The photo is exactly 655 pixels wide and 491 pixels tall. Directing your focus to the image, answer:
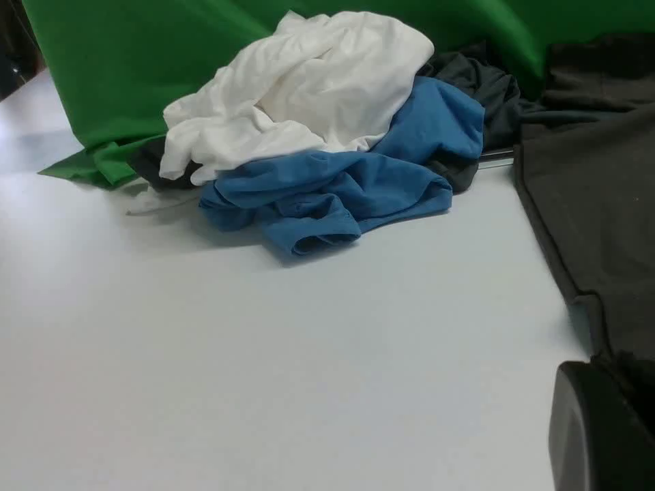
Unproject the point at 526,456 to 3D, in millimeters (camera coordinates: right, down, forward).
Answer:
(92, 97, 278)

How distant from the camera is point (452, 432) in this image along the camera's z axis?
297 mm

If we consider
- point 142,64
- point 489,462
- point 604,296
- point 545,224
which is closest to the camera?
point 489,462

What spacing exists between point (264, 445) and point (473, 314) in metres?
0.145

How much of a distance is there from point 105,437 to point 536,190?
13.61 inches

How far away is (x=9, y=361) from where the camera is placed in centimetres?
41.3

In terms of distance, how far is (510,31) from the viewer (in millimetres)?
594

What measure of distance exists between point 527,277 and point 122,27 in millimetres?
458

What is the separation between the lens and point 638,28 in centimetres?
59.3

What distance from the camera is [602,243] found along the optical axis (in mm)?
403

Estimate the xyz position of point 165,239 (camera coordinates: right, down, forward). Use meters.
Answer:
(-0.133, -0.005, 0.519)

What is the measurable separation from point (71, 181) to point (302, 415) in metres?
0.444

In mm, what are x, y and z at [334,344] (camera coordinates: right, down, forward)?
(4, 59, 368)

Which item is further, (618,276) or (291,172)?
(291,172)

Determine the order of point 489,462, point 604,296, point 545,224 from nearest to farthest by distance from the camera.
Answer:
point 489,462, point 604,296, point 545,224

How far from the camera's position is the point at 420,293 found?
1.296ft

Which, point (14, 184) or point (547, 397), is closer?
point (547, 397)

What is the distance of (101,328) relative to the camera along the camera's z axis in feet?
1.403

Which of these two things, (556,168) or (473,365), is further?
(556,168)

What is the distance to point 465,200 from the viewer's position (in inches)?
19.13

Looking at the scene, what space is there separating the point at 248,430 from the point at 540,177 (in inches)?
12.20

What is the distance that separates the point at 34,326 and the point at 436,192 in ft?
1.003

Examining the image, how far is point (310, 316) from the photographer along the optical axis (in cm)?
39.6
